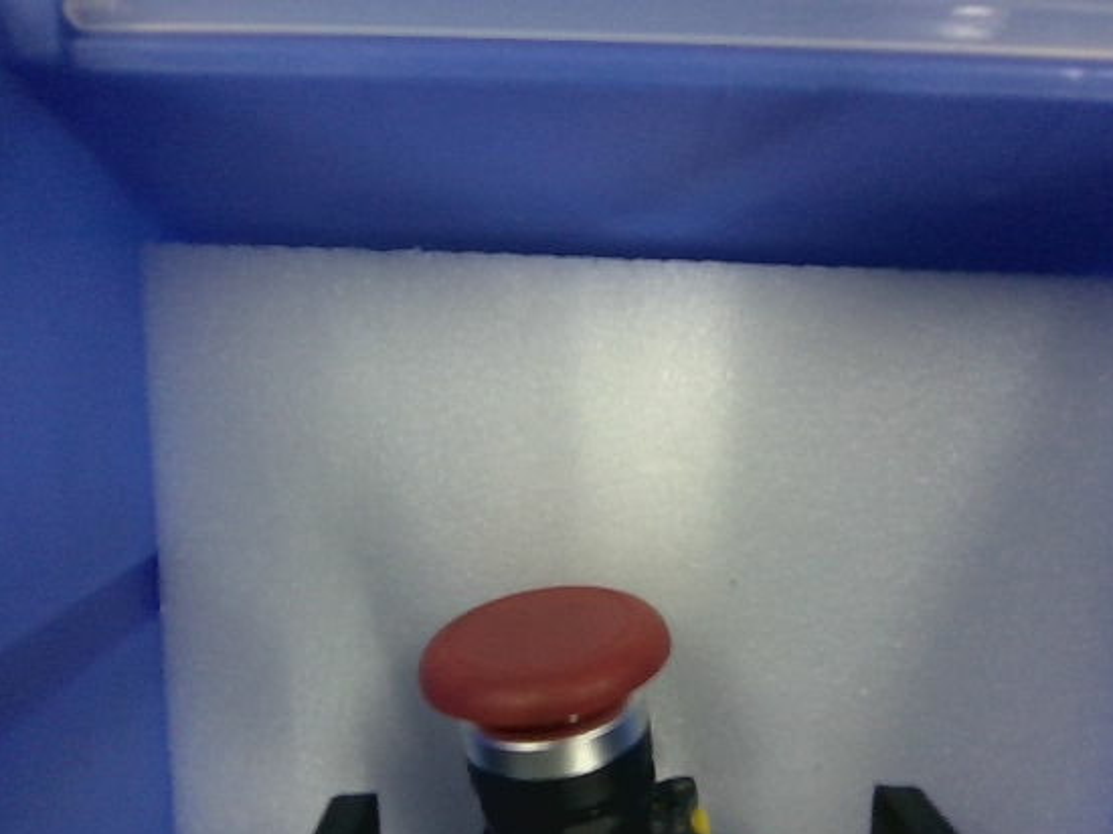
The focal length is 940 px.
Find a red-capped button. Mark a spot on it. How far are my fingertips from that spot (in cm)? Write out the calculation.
Where the fingertips would meet: pixel (623, 831), depth ≈ 16.0 cm
Red-capped button: pixel (551, 658), depth ≈ 14.0 cm
Forward = object depth - fingertip depth = 14.0 - 16.0 = -2.0 cm
Right of the fingertips ≈ -1.2 cm
Down from the fingertips ≈ -3.3 cm
Distance = √(forward² + right² + down²) = √((-2.0)² + (-1.2)² + (-3.3)²) = 4.0 cm
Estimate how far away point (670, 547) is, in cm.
16.2
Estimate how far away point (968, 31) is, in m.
0.111
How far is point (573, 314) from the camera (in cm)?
15.5
